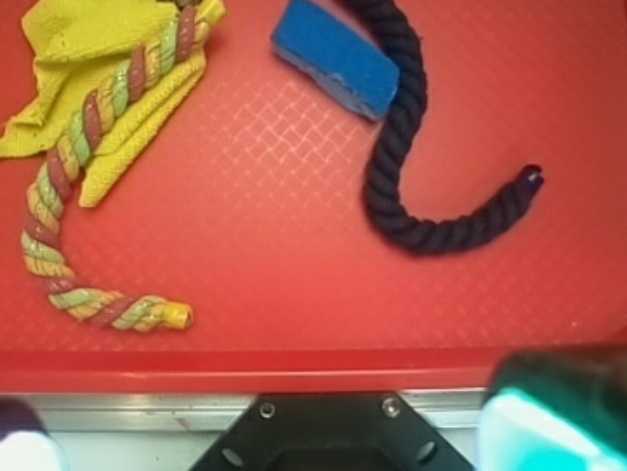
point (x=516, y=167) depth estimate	32 centimeters.
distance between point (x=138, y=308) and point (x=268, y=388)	8 centimeters.
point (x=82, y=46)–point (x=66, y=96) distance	3 centimeters.
